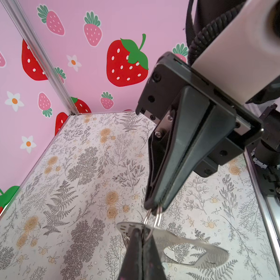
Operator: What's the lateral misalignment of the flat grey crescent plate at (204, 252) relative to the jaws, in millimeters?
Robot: Centering the tool tip on the flat grey crescent plate at (204, 252) calls for a sideways translation of 131 millimeters to the right.
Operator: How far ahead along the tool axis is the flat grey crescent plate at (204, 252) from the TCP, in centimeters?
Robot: The fingertips would come level with the flat grey crescent plate at (204, 252) after a forward move of 13.5 centimeters.
